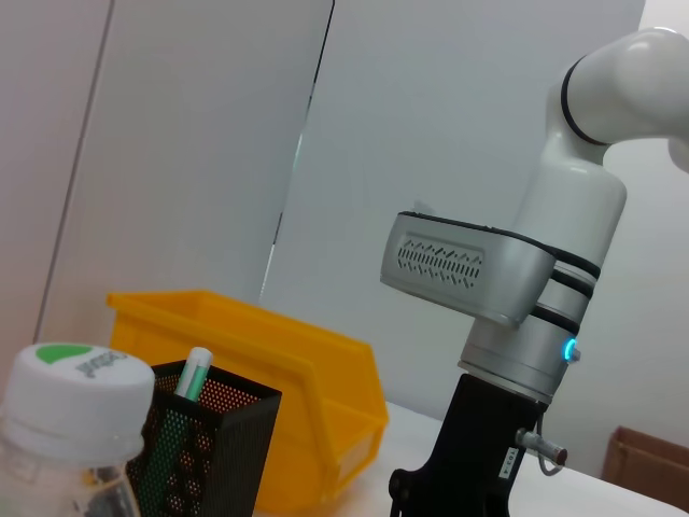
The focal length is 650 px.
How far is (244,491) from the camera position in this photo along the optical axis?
40.1 cm

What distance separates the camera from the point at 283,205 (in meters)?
0.960

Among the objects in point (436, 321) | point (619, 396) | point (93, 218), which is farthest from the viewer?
point (619, 396)

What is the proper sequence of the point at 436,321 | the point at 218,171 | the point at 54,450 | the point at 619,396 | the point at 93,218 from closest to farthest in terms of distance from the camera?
1. the point at 54,450
2. the point at 93,218
3. the point at 218,171
4. the point at 436,321
5. the point at 619,396

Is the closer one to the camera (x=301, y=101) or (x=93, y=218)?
(x=93, y=218)

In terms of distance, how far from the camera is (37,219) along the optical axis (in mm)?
544

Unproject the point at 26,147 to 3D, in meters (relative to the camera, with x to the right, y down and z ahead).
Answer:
(-0.241, -0.089, 0.514)

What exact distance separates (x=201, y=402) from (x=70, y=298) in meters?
0.238

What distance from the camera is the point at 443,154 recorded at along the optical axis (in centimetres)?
90.4

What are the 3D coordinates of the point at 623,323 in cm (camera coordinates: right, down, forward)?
(113.4, 24.7, 262.2)

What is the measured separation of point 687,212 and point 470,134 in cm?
202.3

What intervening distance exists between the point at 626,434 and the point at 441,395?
1.997m

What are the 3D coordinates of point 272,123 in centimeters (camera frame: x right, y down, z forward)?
(-8.5, -18.3, 86.9)

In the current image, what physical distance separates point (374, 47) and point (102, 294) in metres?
0.519

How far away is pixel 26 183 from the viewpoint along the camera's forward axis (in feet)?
1.717

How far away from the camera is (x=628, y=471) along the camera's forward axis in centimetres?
238.1

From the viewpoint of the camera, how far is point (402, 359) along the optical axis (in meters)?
0.916

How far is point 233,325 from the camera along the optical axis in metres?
0.630

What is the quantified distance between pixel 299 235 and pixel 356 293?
120 mm

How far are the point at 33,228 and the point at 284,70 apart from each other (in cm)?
42.6

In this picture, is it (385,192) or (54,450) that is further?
(385,192)

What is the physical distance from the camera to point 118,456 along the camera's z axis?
153 mm
